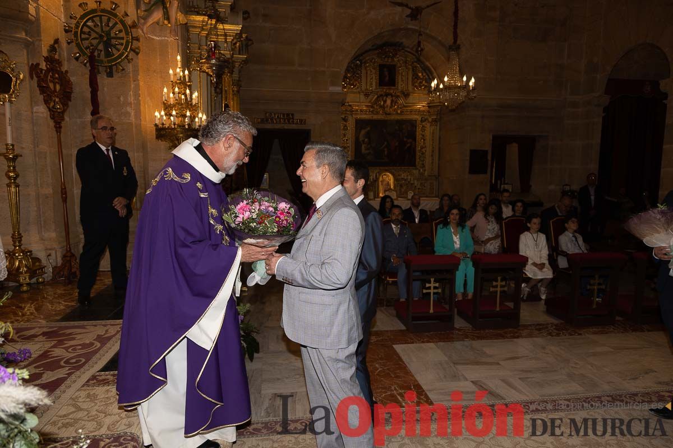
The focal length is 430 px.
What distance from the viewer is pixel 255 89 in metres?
12.4

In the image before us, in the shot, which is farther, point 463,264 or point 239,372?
point 463,264

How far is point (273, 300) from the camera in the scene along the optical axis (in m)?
6.54

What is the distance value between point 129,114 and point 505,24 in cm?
1150

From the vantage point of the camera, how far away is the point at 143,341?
7.73 feet

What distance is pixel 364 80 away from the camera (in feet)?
47.7

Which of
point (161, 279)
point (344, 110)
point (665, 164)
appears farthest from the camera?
point (344, 110)

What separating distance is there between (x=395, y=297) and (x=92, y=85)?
19.2ft

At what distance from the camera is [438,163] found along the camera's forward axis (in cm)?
1498

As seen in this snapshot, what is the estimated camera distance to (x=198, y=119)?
634 centimetres

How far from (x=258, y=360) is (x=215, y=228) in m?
2.16

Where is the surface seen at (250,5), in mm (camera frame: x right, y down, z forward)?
(-2395, -6118, 12164)

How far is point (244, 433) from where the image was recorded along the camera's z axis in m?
3.04

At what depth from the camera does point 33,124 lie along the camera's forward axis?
21.6 feet

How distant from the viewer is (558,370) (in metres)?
4.12

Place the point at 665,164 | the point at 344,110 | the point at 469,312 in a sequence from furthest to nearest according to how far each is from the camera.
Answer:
the point at 344,110 > the point at 665,164 > the point at 469,312

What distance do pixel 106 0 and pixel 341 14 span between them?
7.12 m

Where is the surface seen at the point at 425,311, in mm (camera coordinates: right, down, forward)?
(1076, 1056, 5227)

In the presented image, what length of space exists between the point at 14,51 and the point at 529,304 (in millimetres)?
8295

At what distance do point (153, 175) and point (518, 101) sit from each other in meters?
11.2

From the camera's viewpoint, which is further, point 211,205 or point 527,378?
point 527,378

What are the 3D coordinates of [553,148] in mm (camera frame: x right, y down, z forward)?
(7002, -2455, 14031)

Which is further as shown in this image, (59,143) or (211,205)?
(59,143)
